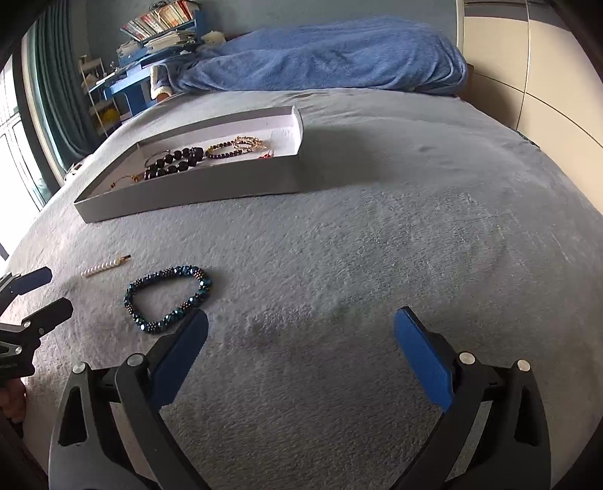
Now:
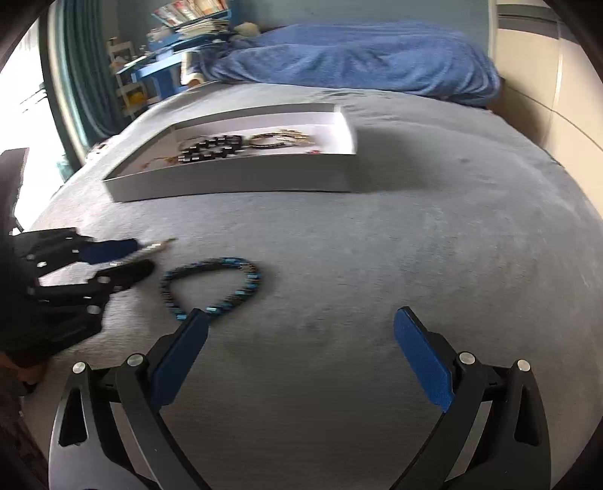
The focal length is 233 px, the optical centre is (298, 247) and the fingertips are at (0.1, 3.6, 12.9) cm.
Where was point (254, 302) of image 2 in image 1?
[204, 307]
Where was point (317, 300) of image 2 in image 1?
[263, 301]
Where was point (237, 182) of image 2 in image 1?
[196, 194]
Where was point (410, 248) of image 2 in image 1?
[361, 241]
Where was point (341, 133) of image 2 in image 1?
[295, 134]
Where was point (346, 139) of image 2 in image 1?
[296, 140]
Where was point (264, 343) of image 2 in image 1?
[216, 346]
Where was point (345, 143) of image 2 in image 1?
[294, 145]
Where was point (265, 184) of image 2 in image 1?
[219, 192]
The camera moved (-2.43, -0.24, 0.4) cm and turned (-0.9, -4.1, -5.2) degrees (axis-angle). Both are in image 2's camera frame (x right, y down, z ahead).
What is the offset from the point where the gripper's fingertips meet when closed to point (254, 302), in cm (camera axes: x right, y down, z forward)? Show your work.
In image 1: (204, 307)
Lens distortion: too large to triangulate
Estimated depth ≈ 13.1 cm
Right of the camera ≈ -2.6 cm
Down from the camera ≈ 3.2 cm
Offset = (right, down, depth) - fingertips = (-2.6, 3.2, 13.1) - (0.1, 3.6, 12.9) = (-2.7, -0.4, 0.2) cm
Is that point where the fingertips would close? maybe
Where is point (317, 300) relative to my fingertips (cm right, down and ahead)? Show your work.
In image 1: (263, 301)
Lens distortion: small
With the camera's turn undone = (263, 301) rotated by (0.9, 4.1, 5.2) degrees = (275, 294)
Parallax in x = 275 - 317 = -42 px
Pixels from centre = 275 - 298 = -23 px
Depth = (focal length · move right - pixels from centre · move ahead) / parallax = (233 · (-2.43) - (-23) · 0.4) / (-42) = (-566.19 - (-9.2)) / (-42) = -556.99 / (-42) = 13.3 cm
Right of the camera = (x - centre x) · depth / focal length = (317 - 298) · 13.3 / 233 = 1.1 cm
Down from the camera = (y - centre y) · depth / focal length = (300 - 247) · 13.3 / 233 = 3.0 cm
Offset = (right, down, depth) - fingertips = (1.1, 3.0, 13.3) - (0.1, 3.6, 12.9) = (1.0, -0.6, 0.4) cm
Is that point where the fingertips would close? maybe
